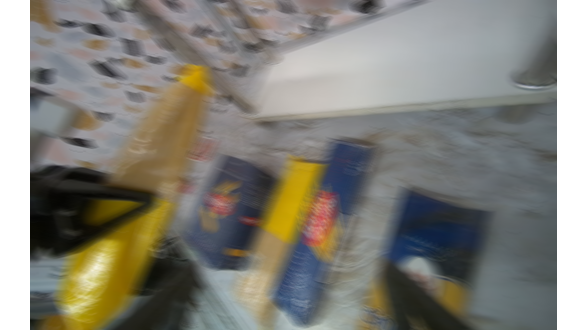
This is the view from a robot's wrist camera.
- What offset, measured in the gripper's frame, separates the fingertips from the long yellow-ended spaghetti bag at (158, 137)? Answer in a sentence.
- Expressed in the hand's own frame, the displacement to the long yellow-ended spaghetti bag at (158, 137) is 14.6 centimetres left, 2.1 centimetres up and 13.0 centimetres forward.
